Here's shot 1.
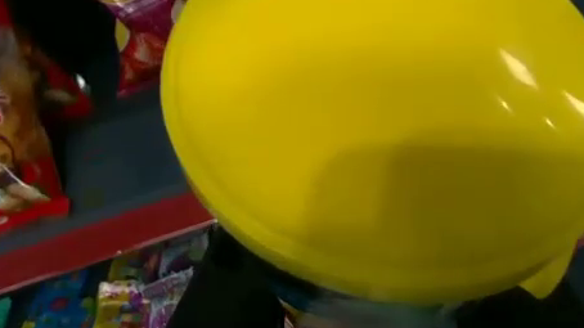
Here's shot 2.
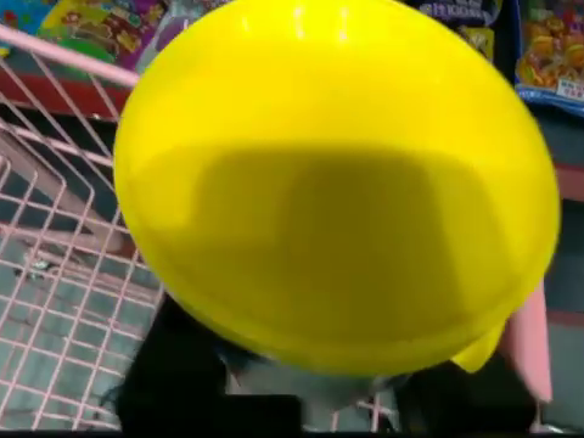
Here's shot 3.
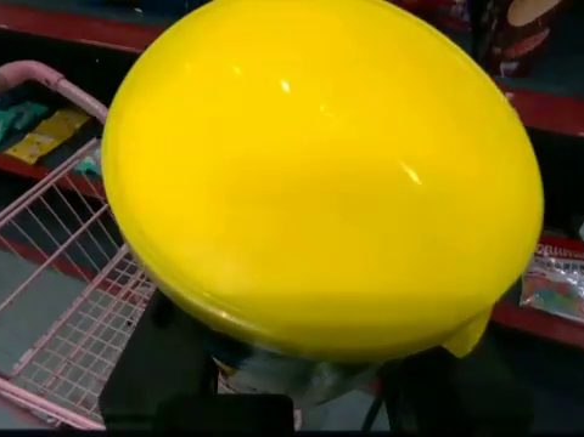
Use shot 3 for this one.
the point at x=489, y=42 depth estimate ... 532mm.
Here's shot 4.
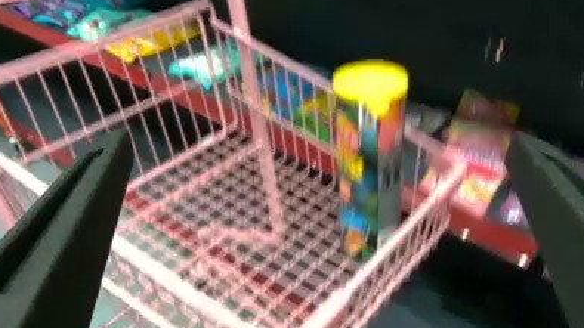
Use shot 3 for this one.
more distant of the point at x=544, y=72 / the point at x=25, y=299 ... The point at x=25, y=299.
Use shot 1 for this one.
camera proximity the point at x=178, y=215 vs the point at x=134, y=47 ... The point at x=178, y=215.
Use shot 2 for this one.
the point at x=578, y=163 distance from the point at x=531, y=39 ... 156mm.
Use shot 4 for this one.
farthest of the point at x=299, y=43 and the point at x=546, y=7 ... The point at x=299, y=43.
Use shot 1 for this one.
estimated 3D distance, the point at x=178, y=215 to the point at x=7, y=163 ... 180mm.
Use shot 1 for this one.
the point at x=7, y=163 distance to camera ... 423mm.
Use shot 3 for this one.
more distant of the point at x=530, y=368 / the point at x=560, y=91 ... The point at x=530, y=368.
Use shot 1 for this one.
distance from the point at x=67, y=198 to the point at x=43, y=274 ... 78mm.
